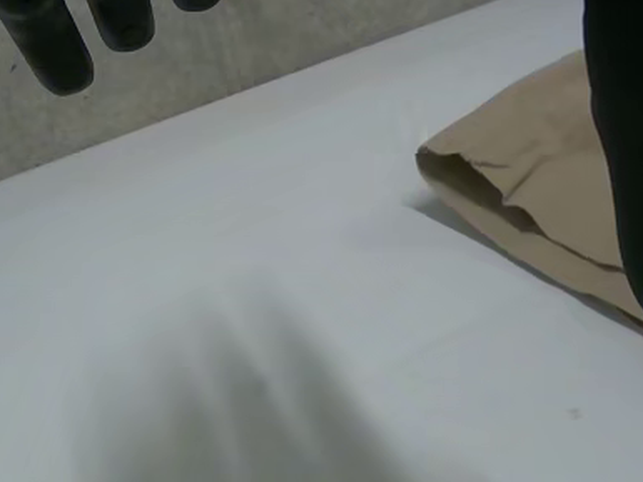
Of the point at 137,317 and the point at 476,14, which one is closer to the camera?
the point at 137,317

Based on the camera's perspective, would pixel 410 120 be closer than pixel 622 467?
No

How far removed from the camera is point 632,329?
332 millimetres

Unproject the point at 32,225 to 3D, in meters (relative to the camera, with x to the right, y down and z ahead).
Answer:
(-0.249, -0.013, 0.564)

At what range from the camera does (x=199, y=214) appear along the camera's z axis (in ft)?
1.694

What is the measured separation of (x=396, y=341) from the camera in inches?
14.10

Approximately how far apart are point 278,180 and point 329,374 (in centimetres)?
22.5

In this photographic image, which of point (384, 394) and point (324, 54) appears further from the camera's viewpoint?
point (324, 54)

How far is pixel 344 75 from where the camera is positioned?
69.6 cm

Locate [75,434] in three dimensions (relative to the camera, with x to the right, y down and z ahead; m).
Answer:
(-0.128, 0.101, 0.342)

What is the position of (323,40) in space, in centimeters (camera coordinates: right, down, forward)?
(0.2, -23.1, 75.5)

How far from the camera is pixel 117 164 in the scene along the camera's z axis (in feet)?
2.084

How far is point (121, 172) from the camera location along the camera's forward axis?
61.8 cm

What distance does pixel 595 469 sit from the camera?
0.275 metres

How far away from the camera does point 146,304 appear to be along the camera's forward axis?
432 millimetres

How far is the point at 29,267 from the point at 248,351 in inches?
9.12

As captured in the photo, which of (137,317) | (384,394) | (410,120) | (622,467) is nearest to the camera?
(622,467)

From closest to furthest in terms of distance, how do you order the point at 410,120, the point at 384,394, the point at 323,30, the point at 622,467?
the point at 622,467, the point at 384,394, the point at 410,120, the point at 323,30

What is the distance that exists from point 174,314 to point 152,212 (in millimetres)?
146

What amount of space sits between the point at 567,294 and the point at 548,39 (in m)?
0.394

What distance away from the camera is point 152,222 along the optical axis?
1.715ft

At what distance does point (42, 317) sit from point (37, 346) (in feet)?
0.106

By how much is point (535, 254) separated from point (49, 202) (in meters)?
0.434
